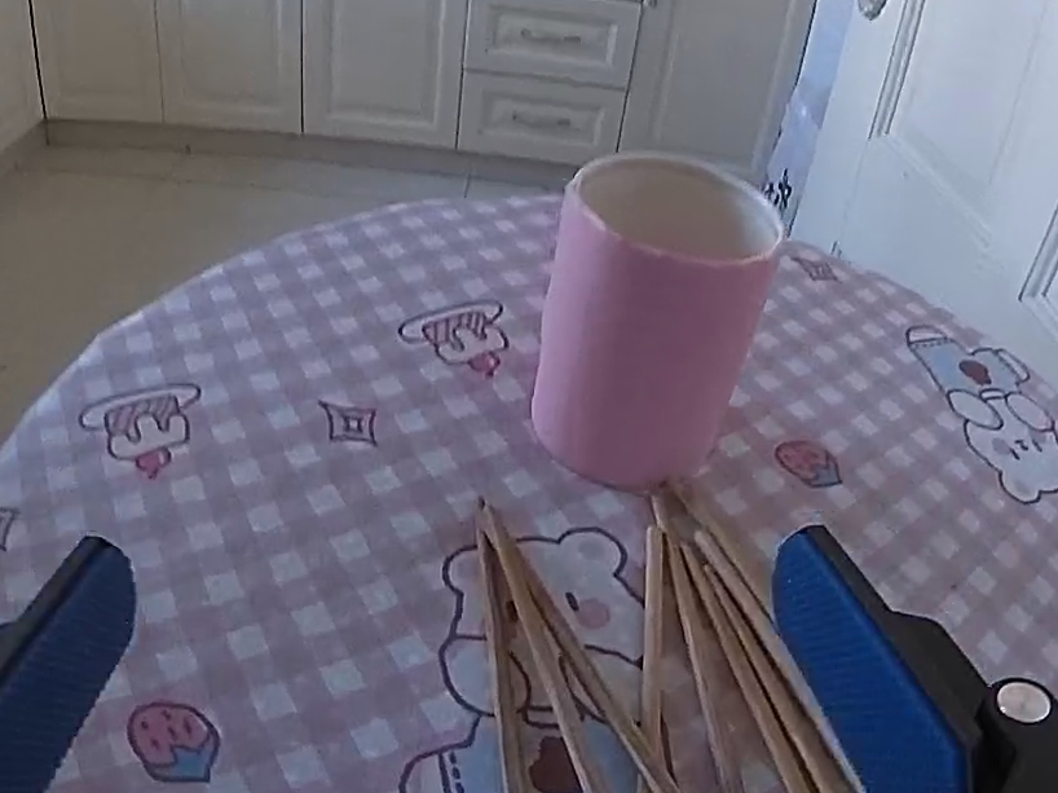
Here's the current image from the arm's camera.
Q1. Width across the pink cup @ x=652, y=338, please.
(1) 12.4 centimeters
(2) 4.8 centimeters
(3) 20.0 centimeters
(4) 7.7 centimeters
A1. 4

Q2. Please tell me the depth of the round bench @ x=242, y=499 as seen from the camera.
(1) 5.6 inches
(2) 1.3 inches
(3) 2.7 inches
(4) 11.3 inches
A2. 4

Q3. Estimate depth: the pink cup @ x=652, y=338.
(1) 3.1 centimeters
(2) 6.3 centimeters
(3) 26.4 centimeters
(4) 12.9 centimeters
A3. 3

